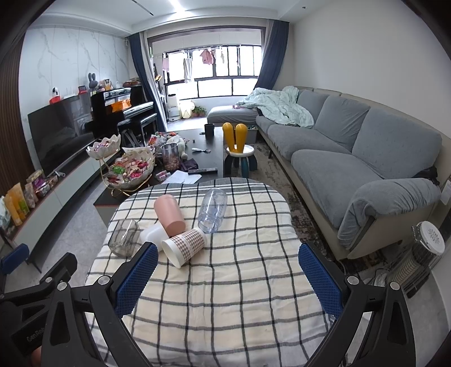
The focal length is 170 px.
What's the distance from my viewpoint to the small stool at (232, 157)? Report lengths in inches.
~60.9 inches
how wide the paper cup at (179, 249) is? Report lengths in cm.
~5.7 centimetres
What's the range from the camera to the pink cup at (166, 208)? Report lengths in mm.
~445 millimetres
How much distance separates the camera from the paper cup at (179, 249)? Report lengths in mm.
~343 millimetres
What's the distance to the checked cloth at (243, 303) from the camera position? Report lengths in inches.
~11.6 inches
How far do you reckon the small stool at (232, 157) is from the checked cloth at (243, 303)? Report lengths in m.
~1.369 metres
